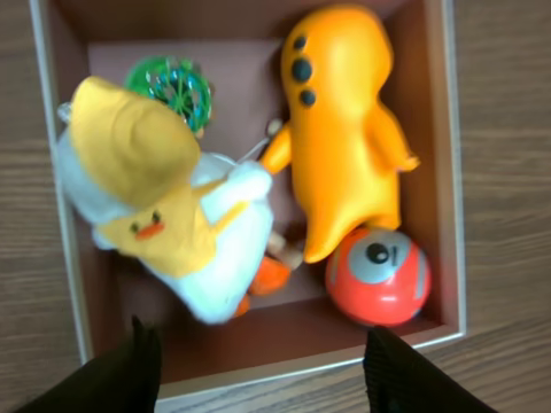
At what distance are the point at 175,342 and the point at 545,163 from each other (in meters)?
0.332

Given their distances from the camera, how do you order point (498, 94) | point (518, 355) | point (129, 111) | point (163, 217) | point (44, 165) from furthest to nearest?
point (518, 355) > point (498, 94) > point (44, 165) > point (163, 217) > point (129, 111)

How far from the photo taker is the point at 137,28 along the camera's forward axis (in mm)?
214

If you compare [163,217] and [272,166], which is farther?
[272,166]

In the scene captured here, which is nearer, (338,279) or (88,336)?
(88,336)

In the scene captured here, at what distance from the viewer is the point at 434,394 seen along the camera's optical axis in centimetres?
6.1

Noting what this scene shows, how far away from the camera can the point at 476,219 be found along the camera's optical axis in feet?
1.017

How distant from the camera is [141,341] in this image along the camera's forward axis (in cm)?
8.1

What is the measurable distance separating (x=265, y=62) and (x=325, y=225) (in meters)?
0.123

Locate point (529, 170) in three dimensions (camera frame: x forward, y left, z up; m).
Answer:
(0.319, -0.215, 0.031)

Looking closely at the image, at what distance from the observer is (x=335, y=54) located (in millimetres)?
198

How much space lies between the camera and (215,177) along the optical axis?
19.0cm

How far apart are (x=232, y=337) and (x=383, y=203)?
0.401 feet

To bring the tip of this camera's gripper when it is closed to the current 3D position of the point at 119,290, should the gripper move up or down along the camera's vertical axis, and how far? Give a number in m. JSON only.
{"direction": "down", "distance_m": 0.022}

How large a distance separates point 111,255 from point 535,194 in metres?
0.342

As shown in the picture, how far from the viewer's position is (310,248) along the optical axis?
0.221 meters

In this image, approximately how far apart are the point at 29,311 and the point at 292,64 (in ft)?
0.734

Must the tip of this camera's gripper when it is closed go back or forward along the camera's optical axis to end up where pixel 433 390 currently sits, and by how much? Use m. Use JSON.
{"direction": "back", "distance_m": 0.033}

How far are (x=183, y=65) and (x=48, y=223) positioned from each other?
131 mm

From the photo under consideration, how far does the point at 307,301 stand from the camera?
27.5 cm

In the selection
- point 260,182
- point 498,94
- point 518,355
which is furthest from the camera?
point 518,355

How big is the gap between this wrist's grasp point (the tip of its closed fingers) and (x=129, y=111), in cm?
9.1

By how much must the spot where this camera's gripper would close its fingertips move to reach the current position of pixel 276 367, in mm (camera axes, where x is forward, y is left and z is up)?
(90, -4, -46)

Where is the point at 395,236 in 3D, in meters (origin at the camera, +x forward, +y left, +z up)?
(0.213, -0.068, -0.017)

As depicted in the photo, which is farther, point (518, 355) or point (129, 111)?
point (518, 355)

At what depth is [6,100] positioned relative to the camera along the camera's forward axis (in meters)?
0.223

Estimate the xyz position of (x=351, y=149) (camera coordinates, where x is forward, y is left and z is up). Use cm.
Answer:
(21.1, -4.3, 3.2)
